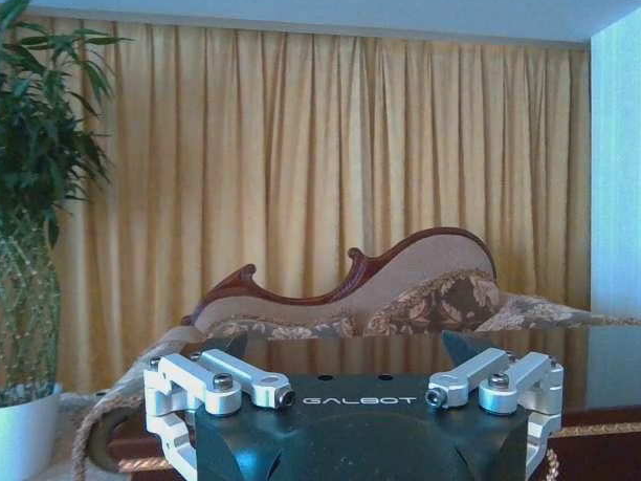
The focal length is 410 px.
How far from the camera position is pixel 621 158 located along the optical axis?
2.300 meters

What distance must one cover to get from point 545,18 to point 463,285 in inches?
64.20

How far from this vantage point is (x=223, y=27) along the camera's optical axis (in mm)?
2590

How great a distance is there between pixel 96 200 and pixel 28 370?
1026mm

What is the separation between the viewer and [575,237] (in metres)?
2.969

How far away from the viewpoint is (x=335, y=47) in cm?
270.5

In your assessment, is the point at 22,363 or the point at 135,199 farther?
the point at 135,199

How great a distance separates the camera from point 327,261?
2705mm

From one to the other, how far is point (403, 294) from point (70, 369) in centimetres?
205.3

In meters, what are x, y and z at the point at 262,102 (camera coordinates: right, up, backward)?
(-0.369, 0.880, -2.634)

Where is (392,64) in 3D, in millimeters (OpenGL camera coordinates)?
(482, 1181, -2764)

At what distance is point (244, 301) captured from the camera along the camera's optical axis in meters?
2.085

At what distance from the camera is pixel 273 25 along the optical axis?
2.563 metres

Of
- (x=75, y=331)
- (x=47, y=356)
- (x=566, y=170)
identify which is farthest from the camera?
(x=566, y=170)

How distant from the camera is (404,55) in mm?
2780

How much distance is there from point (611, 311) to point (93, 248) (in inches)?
121.94

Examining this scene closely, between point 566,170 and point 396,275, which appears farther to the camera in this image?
point 566,170

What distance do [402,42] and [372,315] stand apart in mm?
1878

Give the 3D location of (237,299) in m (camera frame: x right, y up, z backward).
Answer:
(-0.419, -0.296, -2.087)

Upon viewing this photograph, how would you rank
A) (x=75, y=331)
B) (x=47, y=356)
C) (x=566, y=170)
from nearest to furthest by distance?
(x=47, y=356) < (x=75, y=331) < (x=566, y=170)

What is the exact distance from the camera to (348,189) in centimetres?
271.5

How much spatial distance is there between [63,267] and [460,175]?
2.614 m
